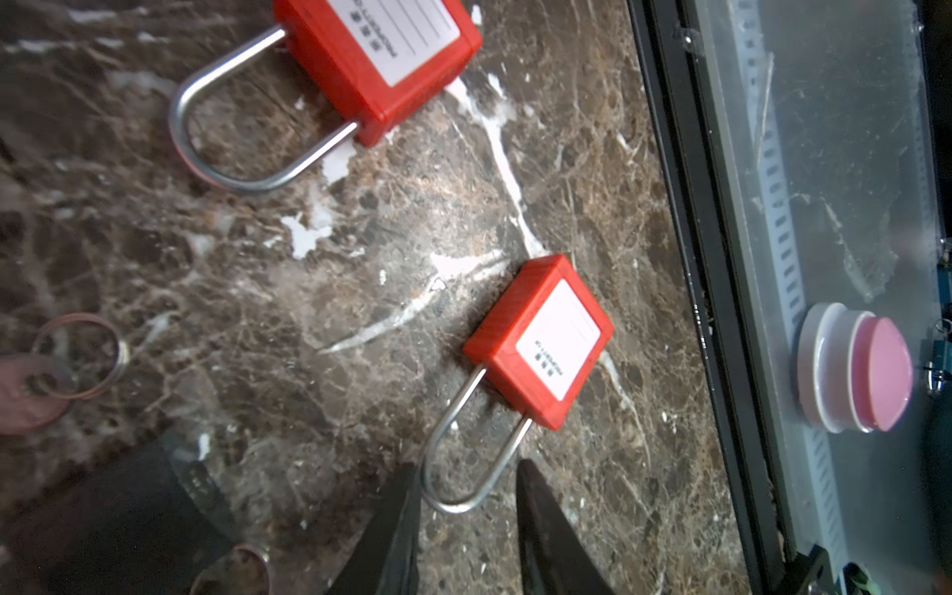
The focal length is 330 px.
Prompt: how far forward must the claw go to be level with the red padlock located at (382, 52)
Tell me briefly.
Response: 47mm from the fingertips.

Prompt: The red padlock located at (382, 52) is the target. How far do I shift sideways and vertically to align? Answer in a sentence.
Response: Slide 21mm to the left and 100mm up.

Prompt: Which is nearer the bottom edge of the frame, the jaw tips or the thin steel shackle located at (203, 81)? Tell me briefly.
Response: The jaw tips are nearer the bottom of the frame than the thin steel shackle located at (203, 81).

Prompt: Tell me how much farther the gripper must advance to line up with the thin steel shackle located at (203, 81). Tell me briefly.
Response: About 33mm, forward only.

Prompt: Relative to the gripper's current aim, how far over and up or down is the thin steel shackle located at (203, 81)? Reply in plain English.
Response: 63mm to the left and 93mm up to line up with the thin steel shackle located at (203, 81).

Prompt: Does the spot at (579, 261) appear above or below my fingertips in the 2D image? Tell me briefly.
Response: The spot at (579, 261) appears above the fingertips in the 2D image.

